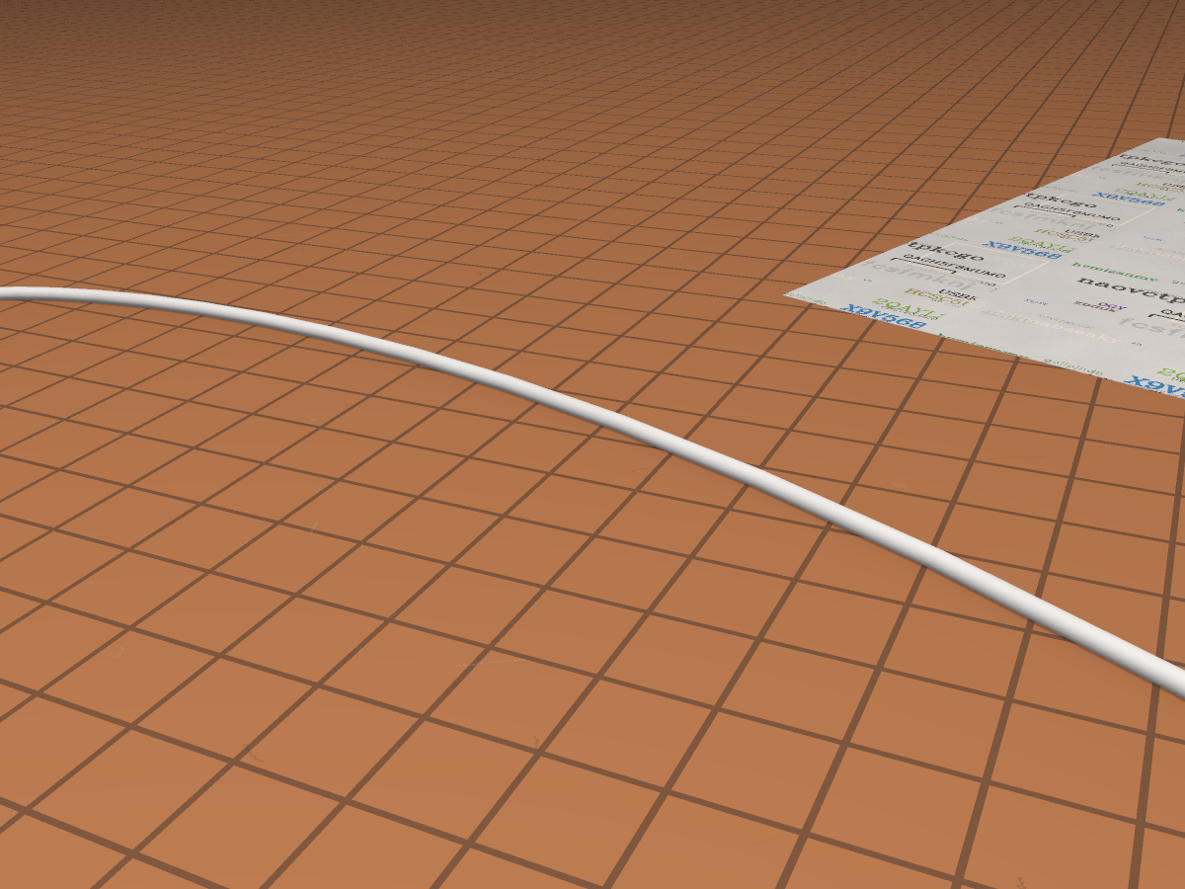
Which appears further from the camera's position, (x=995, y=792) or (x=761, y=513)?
(x=761, y=513)

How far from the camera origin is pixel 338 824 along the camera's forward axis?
0.182 meters

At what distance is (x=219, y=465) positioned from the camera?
29.2cm

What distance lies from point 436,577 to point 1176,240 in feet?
1.044

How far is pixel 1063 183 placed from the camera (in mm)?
508

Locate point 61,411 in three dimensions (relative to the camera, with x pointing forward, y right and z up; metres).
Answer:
(0.324, -0.140, 0.009)

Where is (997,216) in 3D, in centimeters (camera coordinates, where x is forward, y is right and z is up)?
(46.6, 15.4, 8.6)

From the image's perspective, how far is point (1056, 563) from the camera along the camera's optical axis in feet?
0.796

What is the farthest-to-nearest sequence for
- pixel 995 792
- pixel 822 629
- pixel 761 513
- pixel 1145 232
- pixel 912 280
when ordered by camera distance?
pixel 1145 232
pixel 912 280
pixel 761 513
pixel 822 629
pixel 995 792

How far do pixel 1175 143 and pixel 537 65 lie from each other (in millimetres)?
420

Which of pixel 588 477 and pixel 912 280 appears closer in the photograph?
pixel 588 477

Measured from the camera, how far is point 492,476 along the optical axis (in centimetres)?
28.3

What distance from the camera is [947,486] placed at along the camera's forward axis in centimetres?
27.3

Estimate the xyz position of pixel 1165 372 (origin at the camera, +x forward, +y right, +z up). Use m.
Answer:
(0.326, 0.153, 0.019)

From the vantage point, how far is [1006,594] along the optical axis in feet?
0.744

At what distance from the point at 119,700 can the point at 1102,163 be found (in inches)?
18.77

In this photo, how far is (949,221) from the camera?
1.516ft

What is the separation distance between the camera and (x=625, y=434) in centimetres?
30.0

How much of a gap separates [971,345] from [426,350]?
0.513 feet

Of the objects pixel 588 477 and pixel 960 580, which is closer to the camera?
pixel 960 580

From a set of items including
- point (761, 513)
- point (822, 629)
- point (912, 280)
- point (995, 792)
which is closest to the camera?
point (995, 792)

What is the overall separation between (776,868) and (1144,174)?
43.9cm

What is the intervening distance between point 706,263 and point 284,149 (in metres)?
0.280
